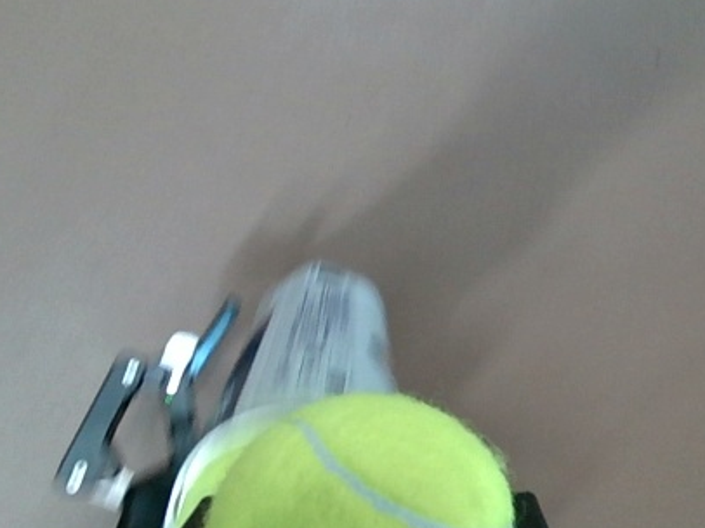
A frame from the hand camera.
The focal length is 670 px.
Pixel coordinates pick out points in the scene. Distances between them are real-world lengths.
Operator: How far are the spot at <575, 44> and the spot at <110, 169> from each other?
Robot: 0.270 m
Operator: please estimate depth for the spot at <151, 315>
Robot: 0.405 m
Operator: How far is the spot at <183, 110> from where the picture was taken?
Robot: 0.379 m
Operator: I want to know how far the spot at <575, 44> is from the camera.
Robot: 0.370 m
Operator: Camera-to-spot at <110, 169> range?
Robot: 0.386 m
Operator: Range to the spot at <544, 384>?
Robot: 0.417 m
